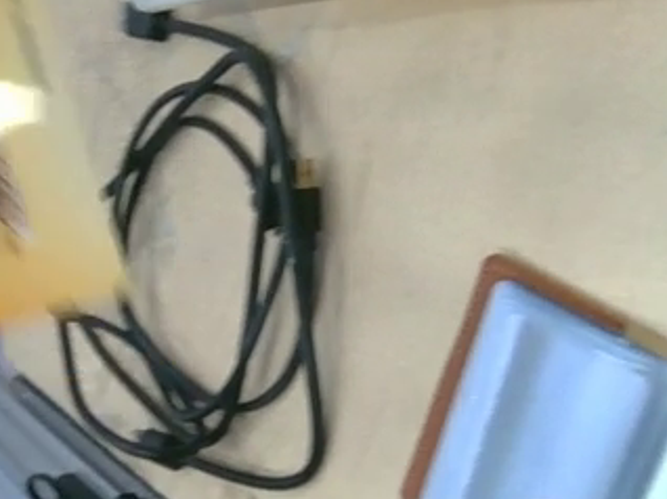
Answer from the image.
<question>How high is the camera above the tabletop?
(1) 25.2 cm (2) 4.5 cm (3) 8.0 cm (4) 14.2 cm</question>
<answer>(1)</answer>
